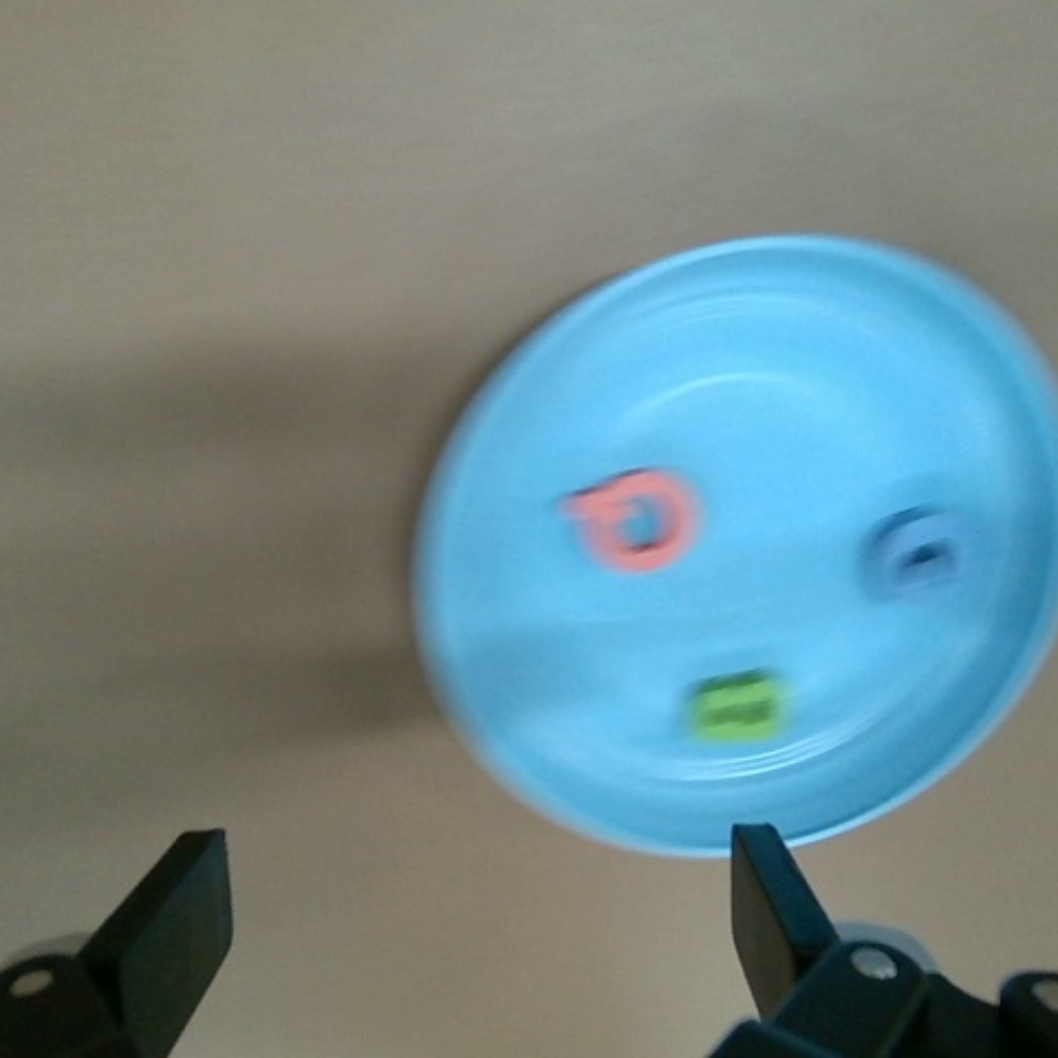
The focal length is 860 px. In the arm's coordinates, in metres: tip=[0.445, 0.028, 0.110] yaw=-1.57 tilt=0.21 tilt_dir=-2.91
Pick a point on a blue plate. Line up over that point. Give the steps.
Blue plate: pixel (748, 549)
Where the gripper would land: (480, 620)
Error right in the image ≈ 0.087 m
Error up in the image ≈ 0.015 m
Image right, in the arm's axes = (cos(yaw), sin(yaw)) = (cos(-1.57), sin(-1.57)) = (0.001, -1.000)
Image up, in the arm's axes = (-sin(yaw), cos(yaw)) = (1.000, 0.001)
Move = error right × image right + error up × image up = 0.087 × (0.001, -1.000) + 0.015 × (1.000, 0.001) = (0.015, -0.087) m
Goal = tip + move = (0.445, 0.028) + (0.015, -0.087) = (0.460, -0.059) m
Length of the move = √(0.015² + (-0.087)²) = 0.088 m
Lined up before the move (within 0.02 m)? 0.088 ≥ 0.02, so no
